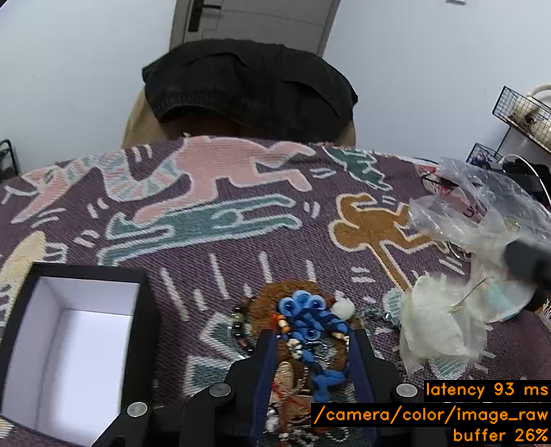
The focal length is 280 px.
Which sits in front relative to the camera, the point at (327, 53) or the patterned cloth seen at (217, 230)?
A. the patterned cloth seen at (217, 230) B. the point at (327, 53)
A
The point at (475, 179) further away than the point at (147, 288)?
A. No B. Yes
B
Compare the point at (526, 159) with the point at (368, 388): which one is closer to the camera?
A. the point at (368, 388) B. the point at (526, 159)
A
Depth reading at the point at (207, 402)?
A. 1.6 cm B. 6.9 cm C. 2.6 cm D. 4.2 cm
B
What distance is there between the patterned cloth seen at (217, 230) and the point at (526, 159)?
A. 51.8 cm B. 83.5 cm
B
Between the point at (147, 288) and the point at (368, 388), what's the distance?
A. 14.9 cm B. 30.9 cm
A
